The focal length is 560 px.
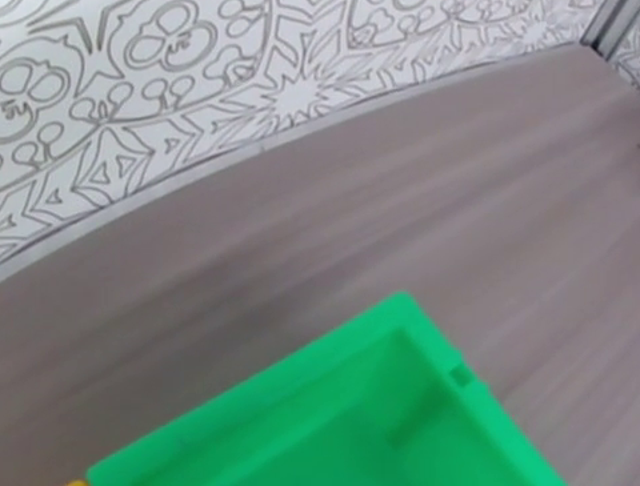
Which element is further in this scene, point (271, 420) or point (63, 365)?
point (63, 365)

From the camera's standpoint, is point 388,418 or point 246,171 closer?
point 388,418

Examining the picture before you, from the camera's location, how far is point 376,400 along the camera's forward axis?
0.218m

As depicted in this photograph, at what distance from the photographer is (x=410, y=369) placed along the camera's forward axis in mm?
186

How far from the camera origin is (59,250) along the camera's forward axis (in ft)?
0.859

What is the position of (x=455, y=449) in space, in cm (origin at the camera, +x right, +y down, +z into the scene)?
(4.6, 7.3, 18.3)

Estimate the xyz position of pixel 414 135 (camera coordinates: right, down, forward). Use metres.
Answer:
(0.058, -0.068, 0.344)

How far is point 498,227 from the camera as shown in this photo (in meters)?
0.312

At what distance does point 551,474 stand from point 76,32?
25.2 centimetres

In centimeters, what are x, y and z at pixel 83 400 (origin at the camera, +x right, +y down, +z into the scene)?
(-10.9, 6.6, 22.3)

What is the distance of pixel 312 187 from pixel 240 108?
0.215ft

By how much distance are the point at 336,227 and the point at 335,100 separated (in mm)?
113

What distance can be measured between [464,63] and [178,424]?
1.214 ft

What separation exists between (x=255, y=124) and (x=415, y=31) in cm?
12.3

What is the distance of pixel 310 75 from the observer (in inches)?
12.99

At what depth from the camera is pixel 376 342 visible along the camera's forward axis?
0.175 meters

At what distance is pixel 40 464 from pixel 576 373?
0.881 feet

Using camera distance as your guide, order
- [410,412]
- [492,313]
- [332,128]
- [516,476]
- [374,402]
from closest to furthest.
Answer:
1. [516,476]
2. [410,412]
3. [374,402]
4. [492,313]
5. [332,128]

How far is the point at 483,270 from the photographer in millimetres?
293

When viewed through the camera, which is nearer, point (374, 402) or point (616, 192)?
point (374, 402)

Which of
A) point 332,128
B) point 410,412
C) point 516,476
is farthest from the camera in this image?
point 332,128

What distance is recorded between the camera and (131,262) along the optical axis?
10.41 inches

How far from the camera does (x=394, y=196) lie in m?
0.313
